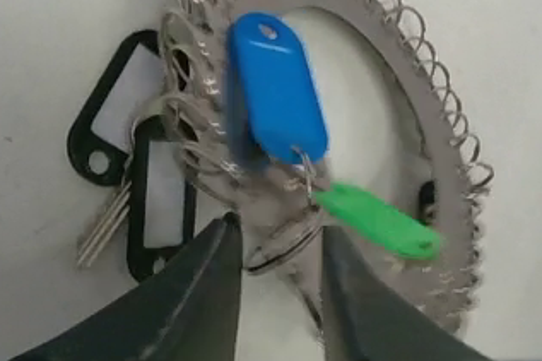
Q: Is the 1.2 centimeters finger gap too small to fit the blue key at pixel (274, 108)? (yes/no)
A: Yes.
Q: Compared with the blue key at pixel (274, 108), is the green key at pixel (380, 223) further right or left in the photo?
A: Right.
Q: In the image, is the green key at pixel (380, 223) up or down from the blue key at pixel (274, 108)?
A: Down.
